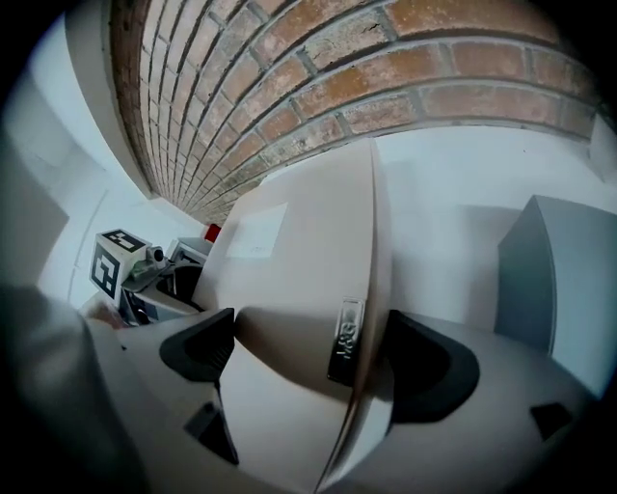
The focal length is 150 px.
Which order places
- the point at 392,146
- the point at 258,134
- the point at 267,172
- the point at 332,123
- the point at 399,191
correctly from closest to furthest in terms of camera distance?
the point at 399,191 < the point at 392,146 < the point at 332,123 < the point at 258,134 < the point at 267,172

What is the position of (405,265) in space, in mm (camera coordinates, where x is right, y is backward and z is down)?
(83, -113, 21)

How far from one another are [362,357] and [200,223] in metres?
2.685

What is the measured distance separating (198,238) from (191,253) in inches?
22.22

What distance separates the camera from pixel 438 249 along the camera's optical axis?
10.1 centimetres

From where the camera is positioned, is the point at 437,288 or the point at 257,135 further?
the point at 257,135

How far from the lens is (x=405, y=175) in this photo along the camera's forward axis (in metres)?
0.150

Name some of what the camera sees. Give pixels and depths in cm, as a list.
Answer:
- small metal tag (346, 341): 6.5 cm

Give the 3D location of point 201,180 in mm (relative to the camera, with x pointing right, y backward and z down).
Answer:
(-558, -621, -313)

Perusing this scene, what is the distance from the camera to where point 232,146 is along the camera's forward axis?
0.344 m

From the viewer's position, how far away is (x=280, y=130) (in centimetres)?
26.4

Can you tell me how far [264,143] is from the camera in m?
0.307

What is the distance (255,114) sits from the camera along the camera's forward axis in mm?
238

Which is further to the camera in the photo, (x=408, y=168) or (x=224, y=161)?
(x=224, y=161)

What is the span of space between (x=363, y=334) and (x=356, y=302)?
0.017m

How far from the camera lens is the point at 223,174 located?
1.635 ft

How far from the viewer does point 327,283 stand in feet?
0.284

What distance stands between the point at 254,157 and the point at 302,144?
0.163 meters
